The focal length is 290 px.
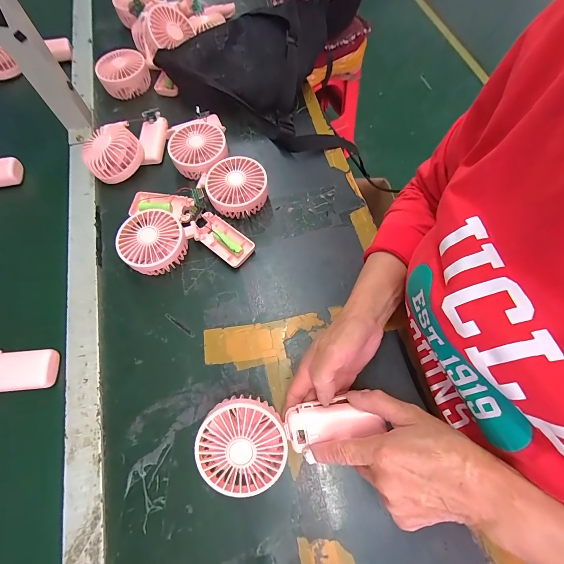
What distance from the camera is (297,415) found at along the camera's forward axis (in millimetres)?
286

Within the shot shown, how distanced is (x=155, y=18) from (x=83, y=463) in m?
0.65

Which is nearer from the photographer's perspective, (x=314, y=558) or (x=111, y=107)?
(x=314, y=558)

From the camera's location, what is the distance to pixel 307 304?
0.38 m

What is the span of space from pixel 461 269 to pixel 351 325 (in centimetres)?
10.2

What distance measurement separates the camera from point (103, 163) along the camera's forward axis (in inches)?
16.40

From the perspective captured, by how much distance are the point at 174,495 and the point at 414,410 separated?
26.1cm

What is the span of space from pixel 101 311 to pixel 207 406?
0.19 meters

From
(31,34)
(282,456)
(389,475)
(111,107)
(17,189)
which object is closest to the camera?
(389,475)

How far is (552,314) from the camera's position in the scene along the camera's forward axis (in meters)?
0.18

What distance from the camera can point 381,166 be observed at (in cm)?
140.4

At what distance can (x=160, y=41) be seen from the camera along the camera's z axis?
47.9 centimetres

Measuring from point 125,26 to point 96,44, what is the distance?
0.239 ft

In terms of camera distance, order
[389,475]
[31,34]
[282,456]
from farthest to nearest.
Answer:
[31,34]
[282,456]
[389,475]

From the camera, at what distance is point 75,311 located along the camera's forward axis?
364 millimetres

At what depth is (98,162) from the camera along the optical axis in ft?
1.37

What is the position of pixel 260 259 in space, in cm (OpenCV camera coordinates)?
(-3.1, -3.1, 40.6)

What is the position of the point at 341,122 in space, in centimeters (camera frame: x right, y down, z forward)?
(24.5, -66.6, 122.2)

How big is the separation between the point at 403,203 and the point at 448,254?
151 mm

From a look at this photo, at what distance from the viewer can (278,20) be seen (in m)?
0.44

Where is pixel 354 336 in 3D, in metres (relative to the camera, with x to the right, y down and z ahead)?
(0.068, 0.052, 0.273)

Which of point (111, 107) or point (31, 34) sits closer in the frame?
point (31, 34)
